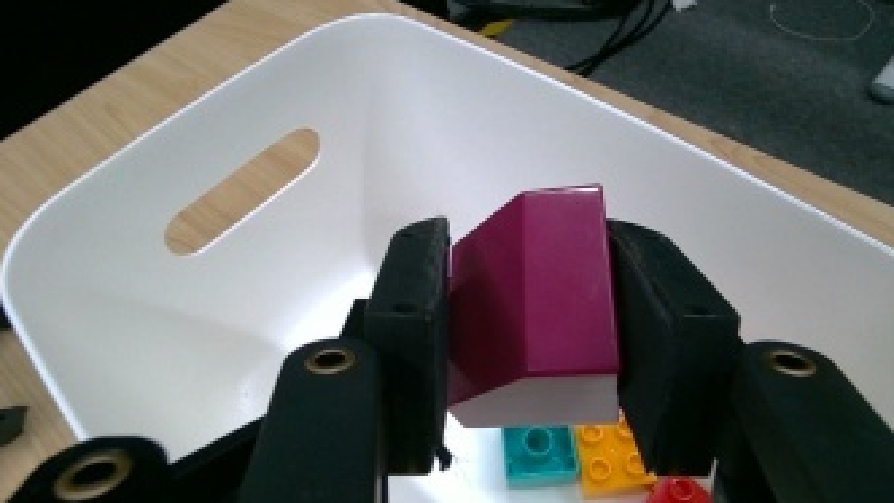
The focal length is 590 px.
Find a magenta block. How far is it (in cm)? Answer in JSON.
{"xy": [537, 291], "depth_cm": 9.0}
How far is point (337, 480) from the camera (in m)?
0.054
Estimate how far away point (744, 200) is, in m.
0.185
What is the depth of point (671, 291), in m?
0.079
